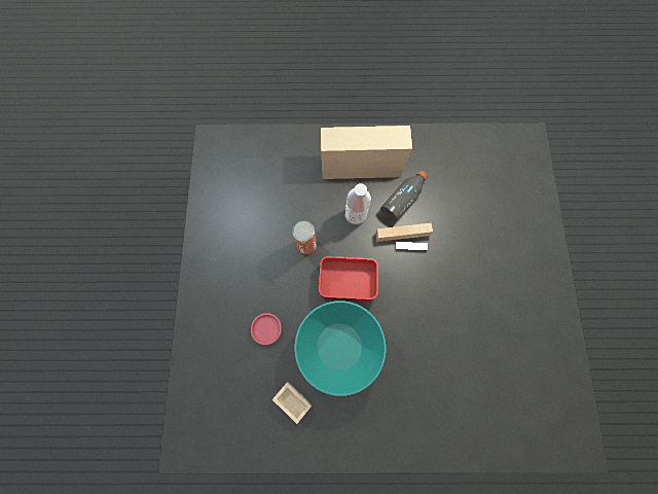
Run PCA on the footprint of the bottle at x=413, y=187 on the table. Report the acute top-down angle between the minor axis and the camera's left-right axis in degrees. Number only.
42
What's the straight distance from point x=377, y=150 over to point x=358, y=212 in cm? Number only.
15.9
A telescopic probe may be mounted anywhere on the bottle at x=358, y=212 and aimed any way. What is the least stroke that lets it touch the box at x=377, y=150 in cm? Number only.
8.4
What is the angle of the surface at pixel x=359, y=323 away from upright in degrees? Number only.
44
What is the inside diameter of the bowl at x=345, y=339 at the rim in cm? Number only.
20.7
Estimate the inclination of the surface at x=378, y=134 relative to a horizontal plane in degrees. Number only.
0
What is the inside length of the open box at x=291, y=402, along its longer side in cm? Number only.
6.5
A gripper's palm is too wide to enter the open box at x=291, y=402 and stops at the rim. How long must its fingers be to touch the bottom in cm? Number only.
1.6
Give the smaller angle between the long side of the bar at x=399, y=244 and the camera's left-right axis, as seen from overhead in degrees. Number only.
3
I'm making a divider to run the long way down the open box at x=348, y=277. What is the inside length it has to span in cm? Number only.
14.2
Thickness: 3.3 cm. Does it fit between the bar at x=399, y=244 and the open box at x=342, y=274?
Yes
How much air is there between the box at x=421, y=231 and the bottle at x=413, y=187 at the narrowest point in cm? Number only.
1.9
